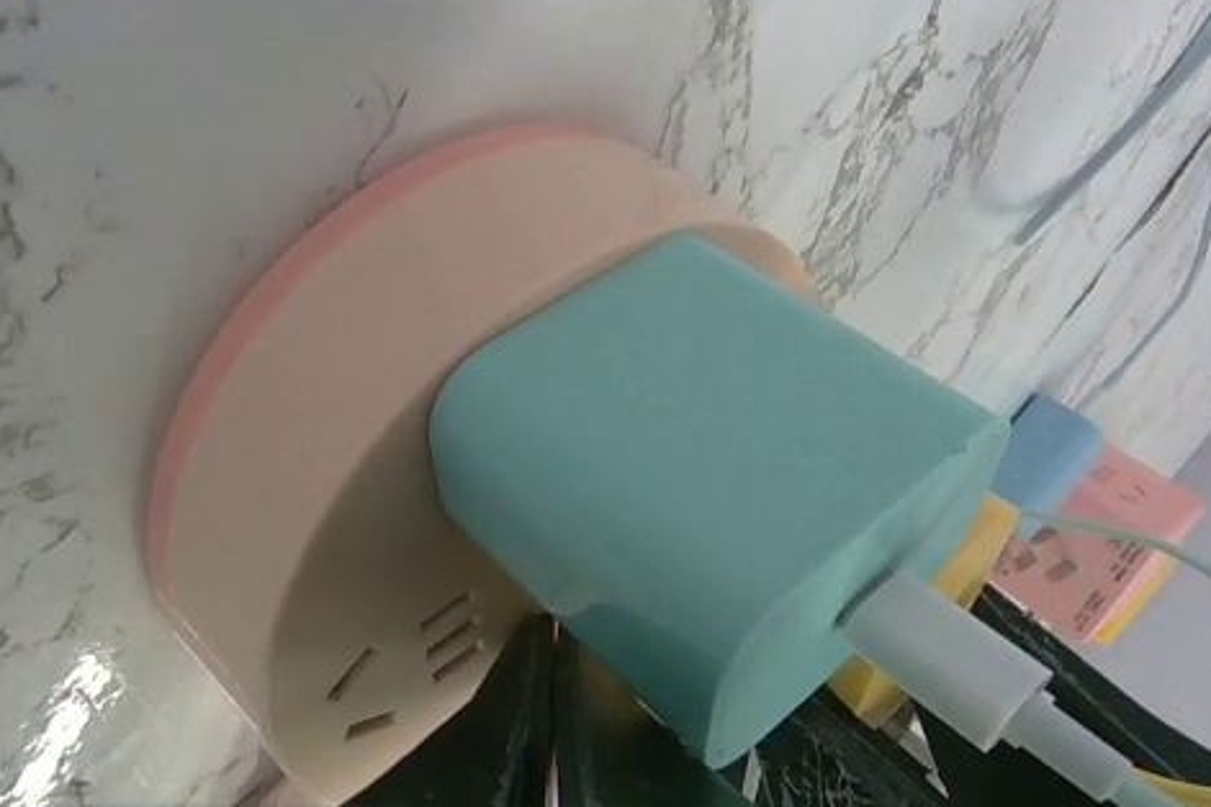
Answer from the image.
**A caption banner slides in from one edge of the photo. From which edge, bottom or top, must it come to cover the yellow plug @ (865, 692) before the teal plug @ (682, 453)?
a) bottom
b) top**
a

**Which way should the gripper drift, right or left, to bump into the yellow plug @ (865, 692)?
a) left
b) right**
b

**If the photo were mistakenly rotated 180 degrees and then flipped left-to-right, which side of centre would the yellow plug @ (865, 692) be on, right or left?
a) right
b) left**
a

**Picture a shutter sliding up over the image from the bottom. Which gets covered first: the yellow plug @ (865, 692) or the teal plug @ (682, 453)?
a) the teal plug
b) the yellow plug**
b

